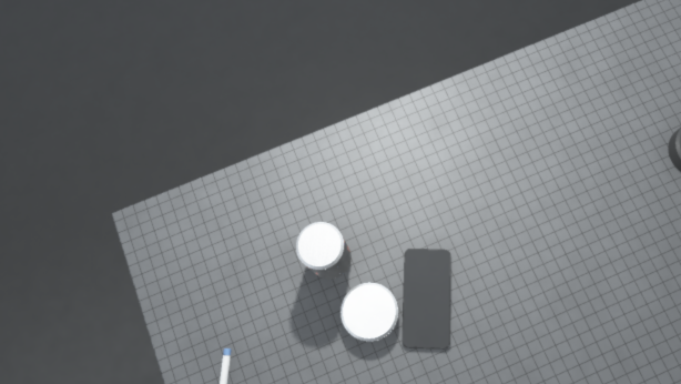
**Say the depth of the phone @ x=426, y=299. In centimeters, please. Roughly is fine. Answer in JSON.**
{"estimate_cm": 86}

**Say the depth of the can @ x=369, y=312. In centimeters, please. Roughly is fine. Answer in JSON.**
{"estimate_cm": 84}

**Say the depth of the spot at x=502, y=48. In centimeters, please. Roughly is fine. Answer in JSON.**
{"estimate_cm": 189}

**Say the depth of the pen @ x=223, y=380. In centimeters, please. Roughly is fine. Answer in JSON.**
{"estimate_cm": 86}

**Say the depth of the spot at x=670, y=155. In centimeters, please. Roughly is fine. Answer in JSON.**
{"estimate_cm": 88}

**Say the depth of the spot at x=428, y=259. In centimeters, please. Roughly is fine. Answer in JSON.**
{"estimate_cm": 88}

**Depth to the spot at x=336, y=274, please. In centimeters, please. Roughly is fine. Answer in JSON.**
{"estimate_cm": 86}

**How far away does the spot at x=419, y=329 sit from the point where this was shot (centimeters)? Roughly is fine. Answer in JSON.**
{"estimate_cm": 85}

